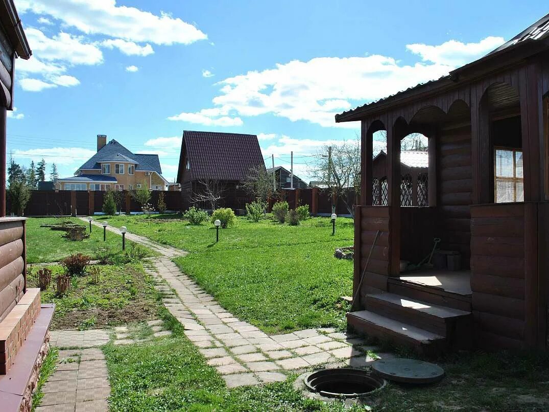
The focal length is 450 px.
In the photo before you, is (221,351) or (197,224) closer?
(221,351)

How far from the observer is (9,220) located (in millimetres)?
3687

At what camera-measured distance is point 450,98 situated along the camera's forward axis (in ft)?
16.3

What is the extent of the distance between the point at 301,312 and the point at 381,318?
129 cm

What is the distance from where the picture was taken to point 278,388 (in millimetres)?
3557

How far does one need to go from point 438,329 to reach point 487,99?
2.40 m

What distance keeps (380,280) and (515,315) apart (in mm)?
1956

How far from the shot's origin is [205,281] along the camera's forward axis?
831 centimetres

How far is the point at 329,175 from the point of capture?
2482 cm

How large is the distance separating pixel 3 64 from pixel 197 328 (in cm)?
346

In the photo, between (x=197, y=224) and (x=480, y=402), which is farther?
(x=197, y=224)

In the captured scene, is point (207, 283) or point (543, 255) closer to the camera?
point (543, 255)

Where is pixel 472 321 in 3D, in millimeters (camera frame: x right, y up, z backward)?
(1955, -1141, -4373)

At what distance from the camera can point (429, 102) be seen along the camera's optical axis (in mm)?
5298

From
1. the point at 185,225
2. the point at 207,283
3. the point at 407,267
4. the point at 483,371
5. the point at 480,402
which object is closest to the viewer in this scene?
the point at 480,402

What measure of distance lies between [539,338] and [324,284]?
149 inches

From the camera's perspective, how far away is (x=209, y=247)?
1255 cm

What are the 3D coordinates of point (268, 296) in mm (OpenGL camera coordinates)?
(-85, -1400, -6926)

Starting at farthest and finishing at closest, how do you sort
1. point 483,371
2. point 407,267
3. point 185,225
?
1. point 185,225
2. point 407,267
3. point 483,371

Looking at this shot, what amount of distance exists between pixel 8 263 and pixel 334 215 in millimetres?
11759

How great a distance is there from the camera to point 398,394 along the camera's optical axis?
335cm

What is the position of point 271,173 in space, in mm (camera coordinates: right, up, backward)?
(-237, 2633, -35831)

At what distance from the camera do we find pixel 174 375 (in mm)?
3857
